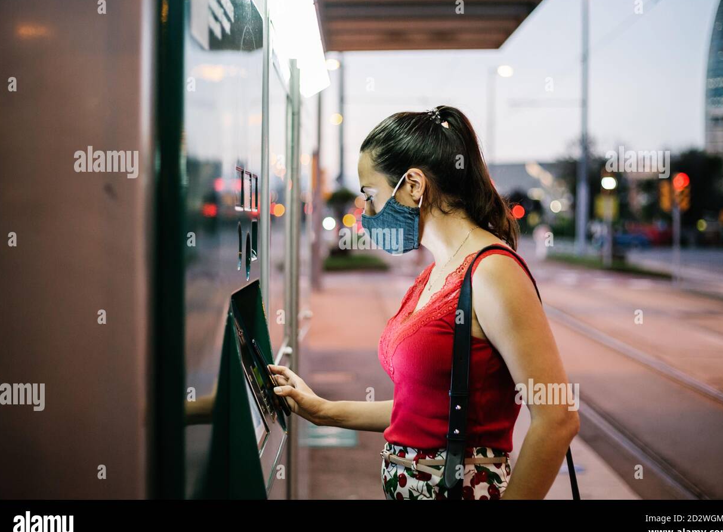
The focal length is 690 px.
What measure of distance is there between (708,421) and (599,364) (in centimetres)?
253

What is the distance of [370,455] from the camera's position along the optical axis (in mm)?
5605

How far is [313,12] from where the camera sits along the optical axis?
258 centimetres

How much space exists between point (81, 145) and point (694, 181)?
177 ft

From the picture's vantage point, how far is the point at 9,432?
113 cm

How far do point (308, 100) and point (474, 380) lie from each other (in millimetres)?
3745

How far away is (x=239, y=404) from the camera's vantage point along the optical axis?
1.44 meters

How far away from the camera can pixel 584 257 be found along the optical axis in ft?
112

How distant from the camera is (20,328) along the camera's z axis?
1.11 m

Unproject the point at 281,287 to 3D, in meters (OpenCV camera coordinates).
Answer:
(-0.37, 0.10, 3.16)

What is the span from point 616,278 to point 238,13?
2419 cm

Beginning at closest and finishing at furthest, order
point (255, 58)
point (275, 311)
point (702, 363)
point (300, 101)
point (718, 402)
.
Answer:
point (255, 58) → point (275, 311) → point (300, 101) → point (718, 402) → point (702, 363)

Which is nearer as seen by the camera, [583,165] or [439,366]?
[439,366]

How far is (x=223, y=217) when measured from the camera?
1.40 m

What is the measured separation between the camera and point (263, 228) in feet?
7.13

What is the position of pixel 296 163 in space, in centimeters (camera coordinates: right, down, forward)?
(-33, -51, 347)

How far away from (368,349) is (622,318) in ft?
19.6

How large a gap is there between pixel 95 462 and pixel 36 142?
518mm

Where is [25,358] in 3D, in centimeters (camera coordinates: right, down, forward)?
(-54, 15, 111)

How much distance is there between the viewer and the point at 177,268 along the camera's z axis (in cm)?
113

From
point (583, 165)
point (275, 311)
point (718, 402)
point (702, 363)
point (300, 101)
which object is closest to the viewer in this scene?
point (275, 311)

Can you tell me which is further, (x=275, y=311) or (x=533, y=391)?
(x=275, y=311)
